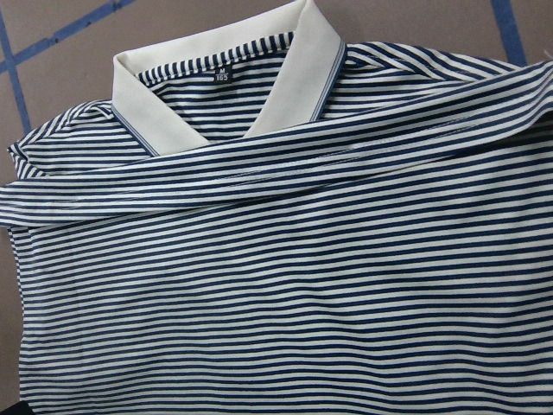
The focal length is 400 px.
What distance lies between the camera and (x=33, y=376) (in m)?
0.375

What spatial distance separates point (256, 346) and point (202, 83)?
0.671 feet

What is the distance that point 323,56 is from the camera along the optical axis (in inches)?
10.87

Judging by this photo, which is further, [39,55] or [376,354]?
[39,55]

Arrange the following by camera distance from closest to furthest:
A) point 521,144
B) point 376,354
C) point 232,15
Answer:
point 521,144 → point 376,354 → point 232,15

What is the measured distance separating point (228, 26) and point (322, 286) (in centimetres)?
20.3

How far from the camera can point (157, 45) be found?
0.315 metres

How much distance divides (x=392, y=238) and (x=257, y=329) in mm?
123

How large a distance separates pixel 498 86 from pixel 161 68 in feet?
0.784

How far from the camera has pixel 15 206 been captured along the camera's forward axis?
36.4cm

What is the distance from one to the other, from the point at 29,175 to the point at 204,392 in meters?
0.247

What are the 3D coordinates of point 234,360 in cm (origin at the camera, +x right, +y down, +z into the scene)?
(-3.3, 11.9, 31.0)

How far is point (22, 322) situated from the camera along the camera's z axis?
15.17 inches

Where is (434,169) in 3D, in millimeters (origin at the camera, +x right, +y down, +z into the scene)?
(101, -23, 257)

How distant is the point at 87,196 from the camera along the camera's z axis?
34.2 centimetres

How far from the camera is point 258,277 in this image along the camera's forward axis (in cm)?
30.0

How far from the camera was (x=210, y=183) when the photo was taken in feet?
0.998

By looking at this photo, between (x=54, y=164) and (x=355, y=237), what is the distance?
272 mm

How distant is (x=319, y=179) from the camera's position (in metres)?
0.280

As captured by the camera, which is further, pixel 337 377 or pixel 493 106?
pixel 337 377

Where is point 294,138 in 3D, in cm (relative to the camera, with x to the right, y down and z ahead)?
(1.2, -4.7, 27.9)

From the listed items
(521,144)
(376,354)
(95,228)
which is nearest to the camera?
(521,144)
